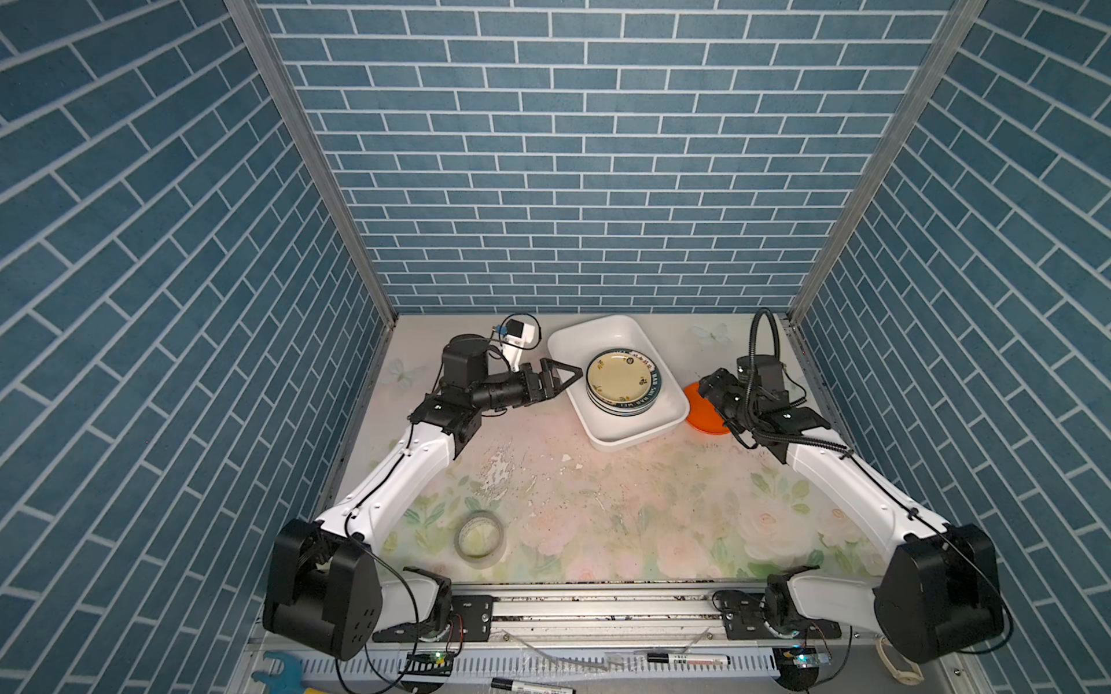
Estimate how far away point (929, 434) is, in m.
0.803
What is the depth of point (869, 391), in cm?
96.9
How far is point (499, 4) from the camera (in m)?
0.728
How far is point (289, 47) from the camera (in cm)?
77.9
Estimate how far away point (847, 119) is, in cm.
87.4
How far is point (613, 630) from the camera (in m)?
0.743
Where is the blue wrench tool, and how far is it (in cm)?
(290, 680), 68.7 cm
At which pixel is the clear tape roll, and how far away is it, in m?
(480, 537), 0.847 m
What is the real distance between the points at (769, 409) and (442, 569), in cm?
65.9
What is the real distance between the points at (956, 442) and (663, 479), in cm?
52.2
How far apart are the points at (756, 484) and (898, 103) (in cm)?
82.2
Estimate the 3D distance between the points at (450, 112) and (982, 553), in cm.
104.3
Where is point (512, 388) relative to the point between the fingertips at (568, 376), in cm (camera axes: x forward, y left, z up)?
-7.6, 8.9, -1.7
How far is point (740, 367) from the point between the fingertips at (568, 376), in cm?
29.1
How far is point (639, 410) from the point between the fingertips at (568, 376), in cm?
30.0
